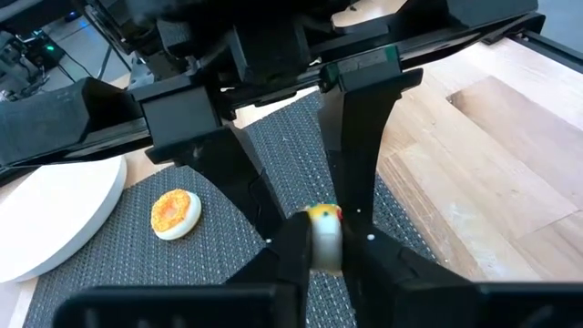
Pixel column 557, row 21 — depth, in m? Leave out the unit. 0.277
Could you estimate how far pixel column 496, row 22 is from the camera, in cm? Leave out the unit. 9.2
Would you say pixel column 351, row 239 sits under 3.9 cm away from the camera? no
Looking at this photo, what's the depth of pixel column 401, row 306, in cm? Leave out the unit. 5.6
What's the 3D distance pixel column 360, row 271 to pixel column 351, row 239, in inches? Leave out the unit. 0.4
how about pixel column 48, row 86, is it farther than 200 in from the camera no
